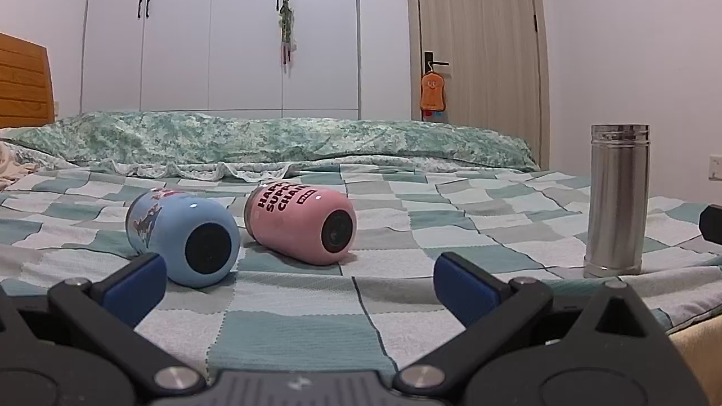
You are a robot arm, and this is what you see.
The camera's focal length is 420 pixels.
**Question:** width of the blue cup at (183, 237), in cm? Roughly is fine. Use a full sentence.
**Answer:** To grasp the blue cup at (183, 237), the gripper must open about 8 centimeters.

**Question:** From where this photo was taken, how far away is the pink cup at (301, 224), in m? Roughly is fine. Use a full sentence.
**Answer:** The pink cup at (301, 224) lies at roughly 0.42 meters from the camera.

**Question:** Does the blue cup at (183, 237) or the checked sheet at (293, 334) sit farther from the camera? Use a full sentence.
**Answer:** Between the checked sheet at (293, 334) and the blue cup at (183, 237), the one that lies farther from the camera is the blue cup.

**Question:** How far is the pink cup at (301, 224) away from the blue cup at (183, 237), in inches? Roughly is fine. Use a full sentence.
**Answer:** Going straight from the pink cup at (301, 224) to the blue cup at (183, 237) covers 5 inches.

